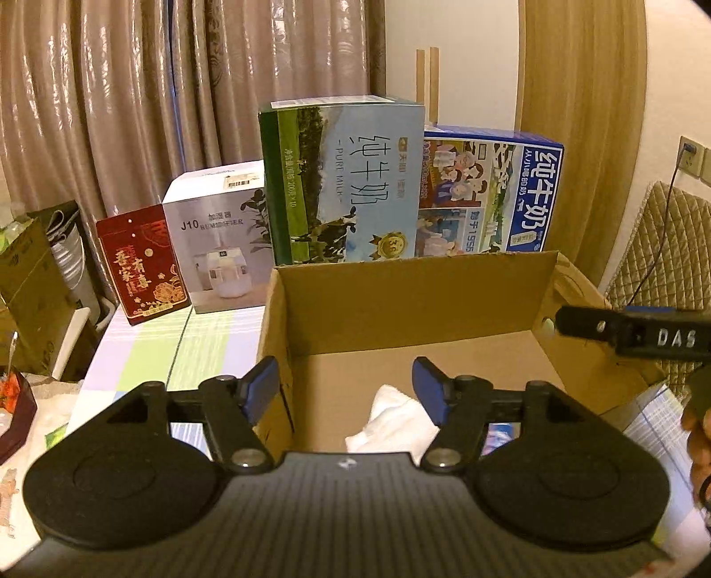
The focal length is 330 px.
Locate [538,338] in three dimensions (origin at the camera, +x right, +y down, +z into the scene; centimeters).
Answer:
(26.0, 7.6, 39.4)

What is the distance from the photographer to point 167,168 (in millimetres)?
1158

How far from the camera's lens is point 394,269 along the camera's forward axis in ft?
1.091

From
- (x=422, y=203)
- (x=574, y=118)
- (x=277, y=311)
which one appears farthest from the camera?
(x=574, y=118)

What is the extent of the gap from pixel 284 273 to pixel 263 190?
123 mm

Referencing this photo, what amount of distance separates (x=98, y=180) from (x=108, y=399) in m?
1.184

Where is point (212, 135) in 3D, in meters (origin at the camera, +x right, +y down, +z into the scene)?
(-0.518, -0.561, 1.105)

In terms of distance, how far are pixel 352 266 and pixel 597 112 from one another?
0.707 m

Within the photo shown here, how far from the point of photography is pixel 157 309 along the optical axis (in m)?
0.442

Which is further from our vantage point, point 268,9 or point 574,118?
point 268,9

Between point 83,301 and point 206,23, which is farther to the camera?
point 83,301

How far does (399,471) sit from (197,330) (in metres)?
0.438

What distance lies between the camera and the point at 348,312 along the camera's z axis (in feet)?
1.182

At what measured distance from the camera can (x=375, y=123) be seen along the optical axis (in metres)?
0.362

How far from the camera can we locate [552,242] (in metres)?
0.697

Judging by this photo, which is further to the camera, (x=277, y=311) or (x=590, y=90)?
(x=590, y=90)

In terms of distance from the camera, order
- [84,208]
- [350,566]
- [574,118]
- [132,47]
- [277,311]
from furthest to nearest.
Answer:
[84,208]
[132,47]
[574,118]
[277,311]
[350,566]

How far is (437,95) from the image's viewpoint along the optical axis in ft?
2.556

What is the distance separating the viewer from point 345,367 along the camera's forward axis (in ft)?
1.249

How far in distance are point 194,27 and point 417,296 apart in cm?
123.7

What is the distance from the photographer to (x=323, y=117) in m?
0.344

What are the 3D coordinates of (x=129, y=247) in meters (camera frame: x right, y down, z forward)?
(-0.297, -0.047, 0.379)

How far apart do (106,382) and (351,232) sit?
39.7 cm
